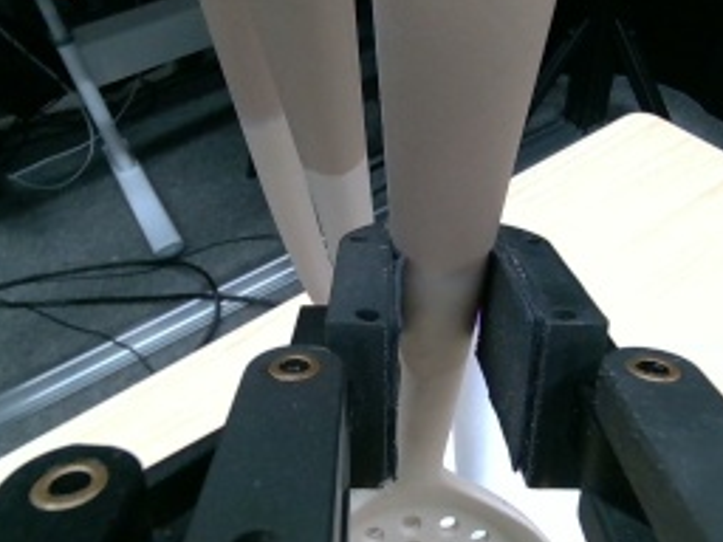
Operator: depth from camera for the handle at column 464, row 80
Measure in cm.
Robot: Close to 7.2 cm.
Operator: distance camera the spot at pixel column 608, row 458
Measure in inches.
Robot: The camera is 2.9 in from the spot at pixel column 608, row 458.
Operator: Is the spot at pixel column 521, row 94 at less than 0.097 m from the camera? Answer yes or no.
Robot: yes
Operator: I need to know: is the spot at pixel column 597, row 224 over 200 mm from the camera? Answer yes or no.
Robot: yes
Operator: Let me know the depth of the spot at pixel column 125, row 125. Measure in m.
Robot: Somewhere near 1.880 m.
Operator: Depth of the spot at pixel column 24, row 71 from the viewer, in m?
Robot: Its depth is about 1.771 m.
